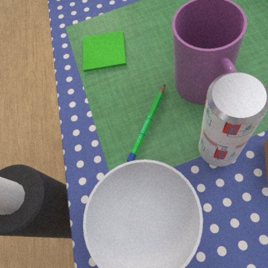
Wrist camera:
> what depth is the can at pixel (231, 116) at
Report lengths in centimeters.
20 cm.
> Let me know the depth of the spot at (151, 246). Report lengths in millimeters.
293 mm.
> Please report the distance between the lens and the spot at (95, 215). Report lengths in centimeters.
29 cm.
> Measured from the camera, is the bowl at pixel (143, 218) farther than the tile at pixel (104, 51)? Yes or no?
No.
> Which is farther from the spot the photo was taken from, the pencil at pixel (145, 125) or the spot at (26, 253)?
The spot at (26, 253).
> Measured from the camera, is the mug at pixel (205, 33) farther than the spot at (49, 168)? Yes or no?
No.
